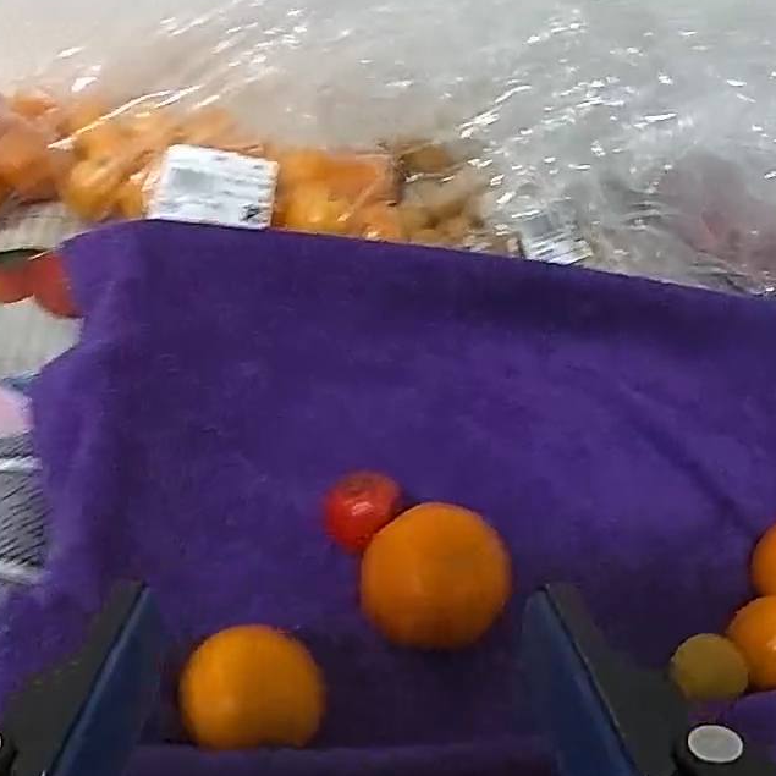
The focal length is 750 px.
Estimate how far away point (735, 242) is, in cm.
34.5
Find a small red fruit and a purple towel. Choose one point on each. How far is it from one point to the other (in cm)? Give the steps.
Small red fruit: pixel (358, 504), depth ~ 21.8 cm
Purple towel: pixel (623, 425), depth ~ 29.6 cm
Offset in the image plane ~ 11.3 cm
Depth offset = 29.6 - 21.8 = 7.8 cm
Straight-line distance = sqrt(offset in the image plane**2 + depth offset**2) = sqrt(11.3**2 + 7.8**2) = 13.7 cm
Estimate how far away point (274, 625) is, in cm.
20.2
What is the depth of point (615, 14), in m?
0.304
